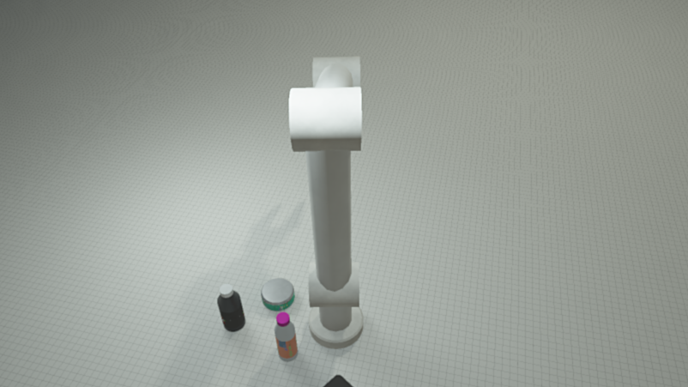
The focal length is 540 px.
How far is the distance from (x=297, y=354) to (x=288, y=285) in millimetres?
185

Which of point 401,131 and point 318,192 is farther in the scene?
point 401,131

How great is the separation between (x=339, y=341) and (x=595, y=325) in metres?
0.622

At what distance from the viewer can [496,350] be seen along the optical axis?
50.10 inches

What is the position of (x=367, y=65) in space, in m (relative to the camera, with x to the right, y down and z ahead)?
(0.098, -0.537, 2.272)

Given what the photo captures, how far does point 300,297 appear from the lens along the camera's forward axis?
1391 mm

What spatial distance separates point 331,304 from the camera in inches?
46.60

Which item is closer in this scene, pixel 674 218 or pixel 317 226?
pixel 317 226

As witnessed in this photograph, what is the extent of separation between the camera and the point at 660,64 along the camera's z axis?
2.233 meters

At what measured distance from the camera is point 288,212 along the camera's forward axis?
1.624 meters

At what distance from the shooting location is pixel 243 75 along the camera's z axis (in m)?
2.227

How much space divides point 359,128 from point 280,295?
661mm

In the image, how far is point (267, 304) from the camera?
134.6 centimetres

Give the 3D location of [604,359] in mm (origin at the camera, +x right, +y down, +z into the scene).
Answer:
(595, 379, 1254)

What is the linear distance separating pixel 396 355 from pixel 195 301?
0.530 metres

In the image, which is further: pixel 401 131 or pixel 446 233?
pixel 401 131

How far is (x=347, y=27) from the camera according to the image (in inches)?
100.22
